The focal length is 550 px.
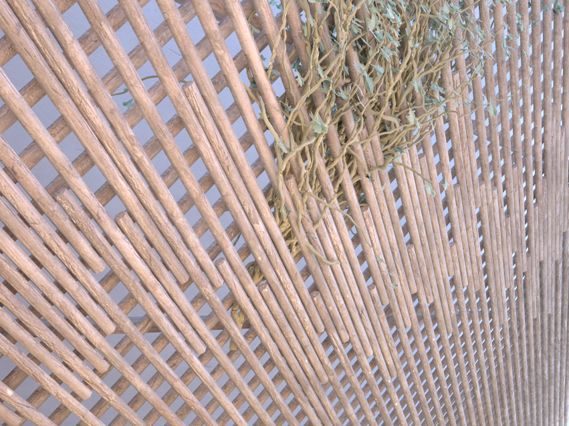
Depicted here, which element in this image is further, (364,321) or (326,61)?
(364,321)

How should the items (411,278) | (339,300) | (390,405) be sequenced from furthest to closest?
(390,405), (411,278), (339,300)

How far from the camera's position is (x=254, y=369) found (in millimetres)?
1720

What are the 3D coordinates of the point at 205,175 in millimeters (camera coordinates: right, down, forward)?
(-208, -90, 1596)

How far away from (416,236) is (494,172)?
557 mm

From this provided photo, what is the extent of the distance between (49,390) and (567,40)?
2475mm

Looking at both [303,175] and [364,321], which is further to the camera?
[364,321]

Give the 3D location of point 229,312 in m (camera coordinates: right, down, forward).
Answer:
(-0.33, 0.57, 3.37)

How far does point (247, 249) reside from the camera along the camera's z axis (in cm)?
171

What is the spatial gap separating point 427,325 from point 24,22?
5.96 feet

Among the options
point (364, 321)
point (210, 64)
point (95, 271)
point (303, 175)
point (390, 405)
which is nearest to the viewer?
point (95, 271)

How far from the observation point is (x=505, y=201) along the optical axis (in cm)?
278

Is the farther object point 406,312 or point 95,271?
point 406,312

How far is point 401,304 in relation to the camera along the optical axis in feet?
7.34

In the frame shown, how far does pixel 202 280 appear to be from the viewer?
1.53 meters

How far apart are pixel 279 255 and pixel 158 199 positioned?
1.48 feet

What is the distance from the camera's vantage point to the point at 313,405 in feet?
6.46

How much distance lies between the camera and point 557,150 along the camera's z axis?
9.50 ft

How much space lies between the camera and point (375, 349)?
217cm

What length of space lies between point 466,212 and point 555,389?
2.28m

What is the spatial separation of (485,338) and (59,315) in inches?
90.0

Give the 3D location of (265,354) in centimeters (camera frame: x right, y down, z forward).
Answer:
(-12, 87, 358)

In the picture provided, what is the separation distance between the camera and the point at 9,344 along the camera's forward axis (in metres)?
1.18
